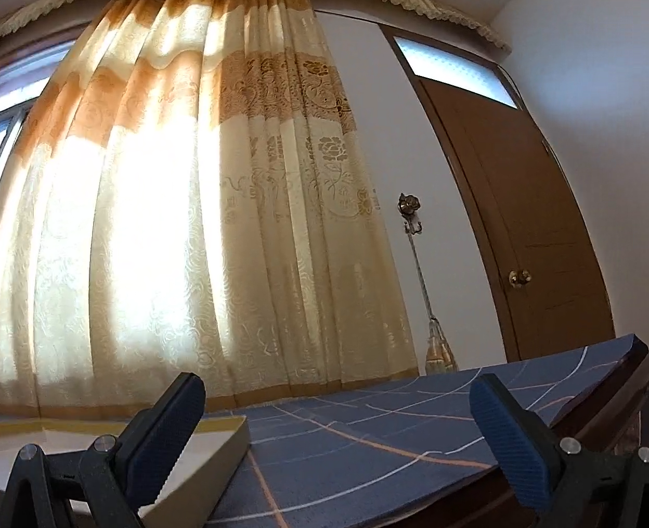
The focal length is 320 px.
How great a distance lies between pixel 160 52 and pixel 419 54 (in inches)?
48.26

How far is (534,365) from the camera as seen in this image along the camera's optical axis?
1.012 feet

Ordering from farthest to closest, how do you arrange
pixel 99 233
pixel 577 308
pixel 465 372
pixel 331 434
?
pixel 577 308 > pixel 99 233 > pixel 465 372 > pixel 331 434

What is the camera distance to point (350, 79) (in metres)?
1.077

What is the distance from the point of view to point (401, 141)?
1.028 m

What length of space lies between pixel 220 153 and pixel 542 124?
1.780 metres

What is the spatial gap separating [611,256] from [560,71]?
3.671 feet

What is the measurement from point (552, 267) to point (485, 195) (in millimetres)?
415

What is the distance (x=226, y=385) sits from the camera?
60.8 centimetres

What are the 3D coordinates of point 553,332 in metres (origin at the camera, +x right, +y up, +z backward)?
(0.845, -0.243, -0.941)

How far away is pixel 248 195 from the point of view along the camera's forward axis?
0.723 metres

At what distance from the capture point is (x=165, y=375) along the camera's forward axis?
0.581 metres

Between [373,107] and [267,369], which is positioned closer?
[267,369]

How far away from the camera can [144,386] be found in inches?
22.09

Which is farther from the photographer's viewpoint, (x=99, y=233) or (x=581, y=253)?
(x=581, y=253)

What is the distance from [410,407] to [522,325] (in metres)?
0.794

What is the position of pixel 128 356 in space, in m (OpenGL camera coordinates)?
(-0.419, -0.188, -0.566)

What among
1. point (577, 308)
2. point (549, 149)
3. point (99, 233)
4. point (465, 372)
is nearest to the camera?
point (465, 372)

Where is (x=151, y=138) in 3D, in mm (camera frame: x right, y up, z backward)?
(-465, 342, -721)

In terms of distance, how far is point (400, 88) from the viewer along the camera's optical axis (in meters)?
1.149

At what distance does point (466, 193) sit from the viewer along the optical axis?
1.036 meters

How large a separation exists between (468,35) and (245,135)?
6.132ft

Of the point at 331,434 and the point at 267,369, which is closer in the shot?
the point at 331,434
